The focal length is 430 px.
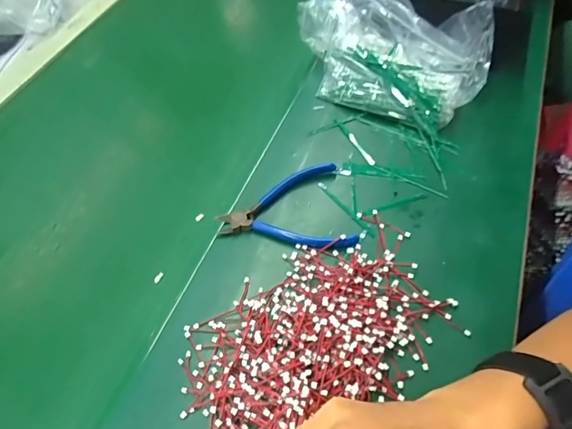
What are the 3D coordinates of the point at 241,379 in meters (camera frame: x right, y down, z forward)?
(-0.037, 0.137, 0.358)

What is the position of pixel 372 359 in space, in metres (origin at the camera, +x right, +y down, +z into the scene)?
(0.073, 0.122, 0.365)

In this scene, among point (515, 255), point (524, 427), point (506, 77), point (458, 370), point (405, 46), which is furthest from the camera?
point (506, 77)

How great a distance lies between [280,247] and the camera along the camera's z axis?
1.448 feet

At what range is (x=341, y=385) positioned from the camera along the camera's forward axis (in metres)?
0.35

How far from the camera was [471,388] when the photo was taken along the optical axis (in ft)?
0.88

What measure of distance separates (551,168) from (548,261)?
0.18 meters

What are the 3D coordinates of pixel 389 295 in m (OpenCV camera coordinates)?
(0.096, 0.075, 0.401)

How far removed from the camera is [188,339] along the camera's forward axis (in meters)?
0.39

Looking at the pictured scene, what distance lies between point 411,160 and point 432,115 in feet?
0.21

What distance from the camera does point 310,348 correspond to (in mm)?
368

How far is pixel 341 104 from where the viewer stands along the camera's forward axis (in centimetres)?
55.5

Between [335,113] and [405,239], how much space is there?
8.09 inches

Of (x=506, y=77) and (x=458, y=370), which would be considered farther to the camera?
(x=506, y=77)

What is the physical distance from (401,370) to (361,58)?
0.38 meters

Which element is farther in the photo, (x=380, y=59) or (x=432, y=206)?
(x=380, y=59)

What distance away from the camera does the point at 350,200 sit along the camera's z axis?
471 millimetres

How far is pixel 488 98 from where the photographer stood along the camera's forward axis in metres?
0.56

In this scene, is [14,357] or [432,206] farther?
[14,357]

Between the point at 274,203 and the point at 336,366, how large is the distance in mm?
184

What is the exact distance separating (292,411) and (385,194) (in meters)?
0.25

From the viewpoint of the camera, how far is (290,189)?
0.48 m

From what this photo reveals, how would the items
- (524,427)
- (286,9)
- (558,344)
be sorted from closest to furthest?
(524,427), (558,344), (286,9)
